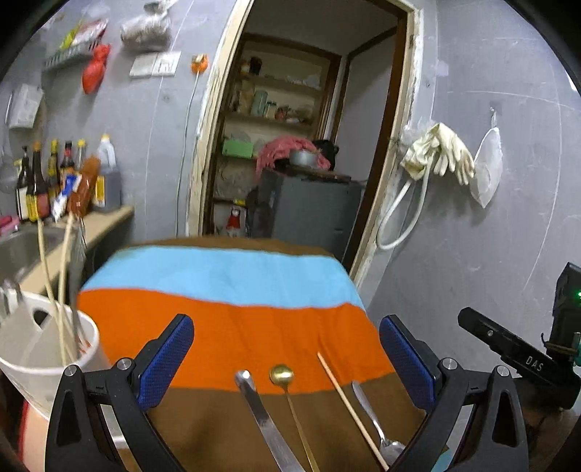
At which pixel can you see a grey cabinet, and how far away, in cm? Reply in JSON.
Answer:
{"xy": [309, 207], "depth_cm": 117.9}

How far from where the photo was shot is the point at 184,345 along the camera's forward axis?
0.310 ft

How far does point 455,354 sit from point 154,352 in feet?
2.712

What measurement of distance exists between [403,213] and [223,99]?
1627 millimetres

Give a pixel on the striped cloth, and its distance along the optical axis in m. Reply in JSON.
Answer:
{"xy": [232, 327], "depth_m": 0.296}

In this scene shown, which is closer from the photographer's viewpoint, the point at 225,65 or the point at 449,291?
the point at 225,65

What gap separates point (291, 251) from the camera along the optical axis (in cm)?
51.1

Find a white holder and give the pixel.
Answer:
(44, 349)

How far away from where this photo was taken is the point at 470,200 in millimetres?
542

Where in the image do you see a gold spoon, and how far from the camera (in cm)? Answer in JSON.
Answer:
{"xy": [281, 374], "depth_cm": 23.4}

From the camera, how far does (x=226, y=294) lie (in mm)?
353

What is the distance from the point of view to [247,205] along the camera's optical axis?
1719 mm

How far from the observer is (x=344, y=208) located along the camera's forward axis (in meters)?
1.251

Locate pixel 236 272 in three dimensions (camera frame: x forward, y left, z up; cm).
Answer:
(40.6, 9.4, -3.5)

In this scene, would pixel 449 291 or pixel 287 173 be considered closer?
pixel 449 291

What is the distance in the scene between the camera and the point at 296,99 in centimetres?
171.9

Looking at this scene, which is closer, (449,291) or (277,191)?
(449,291)

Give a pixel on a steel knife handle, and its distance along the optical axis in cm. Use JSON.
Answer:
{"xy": [265, 418], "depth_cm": 18.4}

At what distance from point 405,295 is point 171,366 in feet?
3.081

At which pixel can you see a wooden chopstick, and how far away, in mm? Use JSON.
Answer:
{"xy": [358, 421], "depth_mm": 188}

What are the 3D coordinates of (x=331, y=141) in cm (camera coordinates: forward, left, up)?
(167.8, -36.7, 92.7)

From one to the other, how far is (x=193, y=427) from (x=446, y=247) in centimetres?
84.1

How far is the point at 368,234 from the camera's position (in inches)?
36.47
